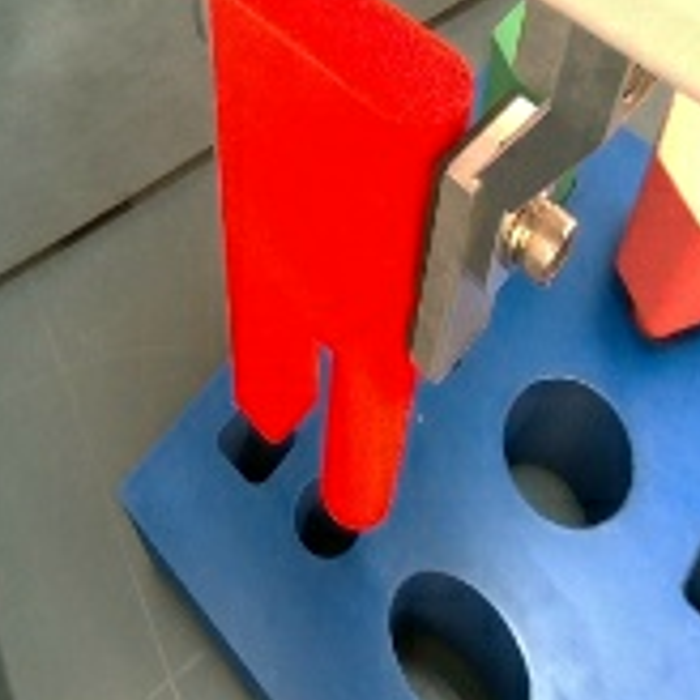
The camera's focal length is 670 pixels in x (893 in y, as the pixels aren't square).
- From the camera, how far is the spot at x=142, y=258 in metres? Number only.
= 0.33
- The spot at x=147, y=522: more than 0.5 meters from the lens or not? Reply YES or NO.
= NO
- How far off is the spot at x=450, y=87 from whoever took this picture in metres? Number only.
= 0.11
- At what distance from the camera does the spot at x=685, y=510 appear in metres? Number only.
= 0.22
- Compute the depth of the spot at x=693, y=407 in camera coordinates. (Unit: metres) Number only.
= 0.24
- Find the real distance, not the image one, between the spot at x=450, y=87 and the spot at x=501, y=638. (Unit: metres) Number only.
= 0.14
